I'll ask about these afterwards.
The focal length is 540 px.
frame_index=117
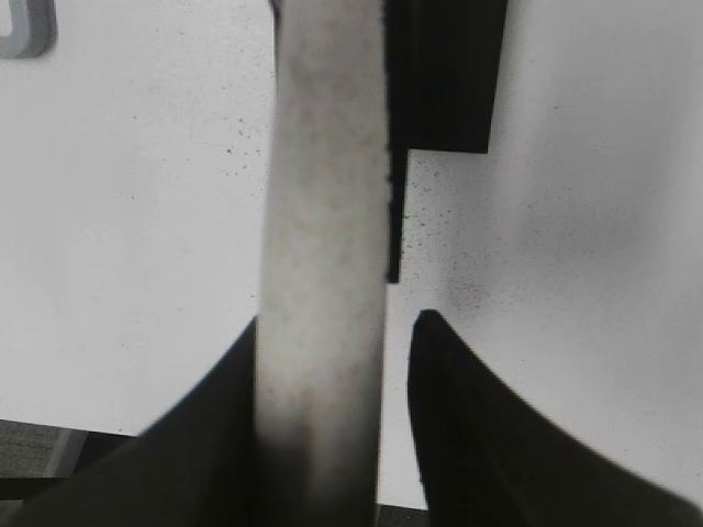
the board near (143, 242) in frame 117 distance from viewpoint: 23.3 centimetres
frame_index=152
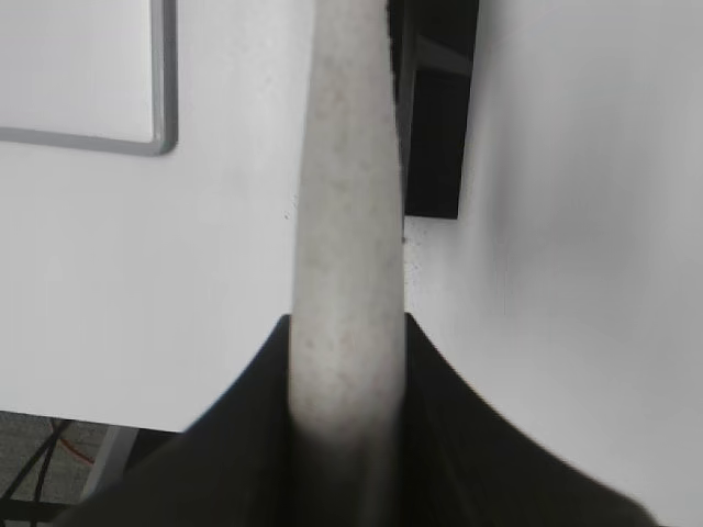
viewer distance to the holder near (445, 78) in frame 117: 18.7 centimetres
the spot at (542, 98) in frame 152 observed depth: 28.2 centimetres
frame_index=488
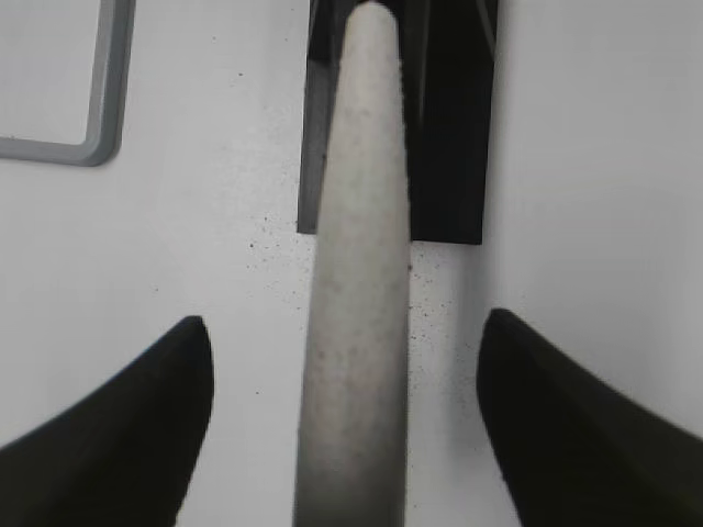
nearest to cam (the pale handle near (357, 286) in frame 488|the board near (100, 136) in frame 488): The pale handle
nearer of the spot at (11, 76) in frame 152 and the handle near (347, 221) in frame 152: The handle near (347, 221) in frame 152
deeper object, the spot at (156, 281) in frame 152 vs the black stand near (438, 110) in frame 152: The spot at (156, 281) in frame 152
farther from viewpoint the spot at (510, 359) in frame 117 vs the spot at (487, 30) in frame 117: The spot at (510, 359) in frame 117
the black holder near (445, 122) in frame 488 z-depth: 22.3 centimetres
